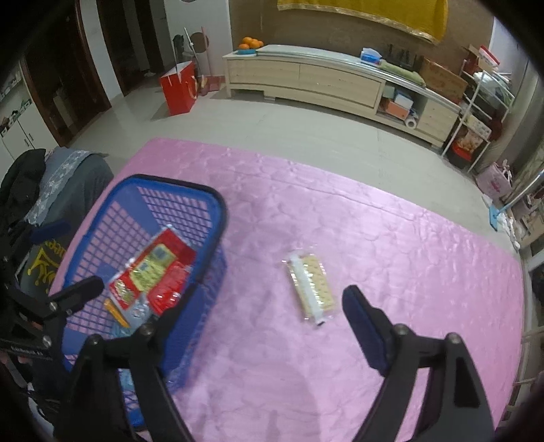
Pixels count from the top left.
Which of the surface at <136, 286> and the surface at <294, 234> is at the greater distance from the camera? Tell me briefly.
That's the surface at <294, 234>.
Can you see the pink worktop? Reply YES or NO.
YES
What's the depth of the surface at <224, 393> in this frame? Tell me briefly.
Around 20.6 centimeters.
